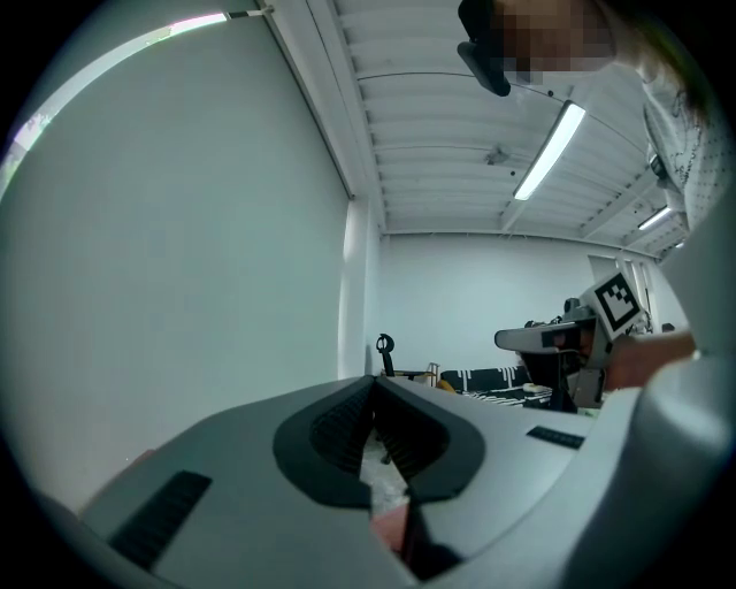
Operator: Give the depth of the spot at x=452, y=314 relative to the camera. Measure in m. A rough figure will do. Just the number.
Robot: 2.34
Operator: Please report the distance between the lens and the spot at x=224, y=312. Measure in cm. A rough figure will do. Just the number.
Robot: 47
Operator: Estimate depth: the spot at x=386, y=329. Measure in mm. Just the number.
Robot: 2458
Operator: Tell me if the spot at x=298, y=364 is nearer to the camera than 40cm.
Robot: No
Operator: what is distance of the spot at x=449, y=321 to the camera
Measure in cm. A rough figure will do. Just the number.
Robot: 233
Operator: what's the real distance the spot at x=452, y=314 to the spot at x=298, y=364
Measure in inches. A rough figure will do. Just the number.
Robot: 85
